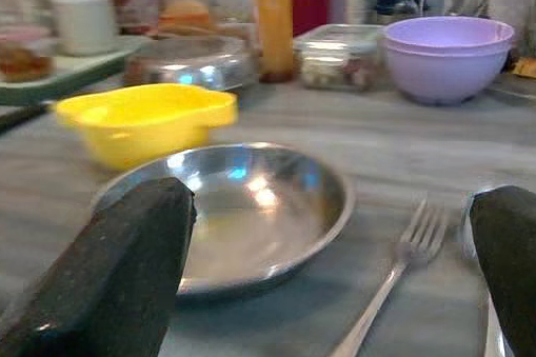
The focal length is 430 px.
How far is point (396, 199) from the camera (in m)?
0.303
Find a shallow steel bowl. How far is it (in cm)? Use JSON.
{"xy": [236, 206], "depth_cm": 29.0}
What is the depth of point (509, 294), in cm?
8.3
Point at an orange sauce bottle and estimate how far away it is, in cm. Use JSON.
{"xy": [272, 14], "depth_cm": 53.8}
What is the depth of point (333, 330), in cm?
20.2
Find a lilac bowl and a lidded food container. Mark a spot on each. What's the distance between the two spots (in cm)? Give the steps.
Lilac bowl: pixel (448, 59), depth: about 42.9 cm
Lidded food container: pixel (341, 52), depth: about 50.3 cm
Difference across the image: about 10.6 cm
Depth difference = 50.3 - 42.9 = 7.4 cm
Distance = sqrt(difference across the image^2 + depth difference^2) = sqrt(10.6^2 + 7.4^2) = 12.9 cm
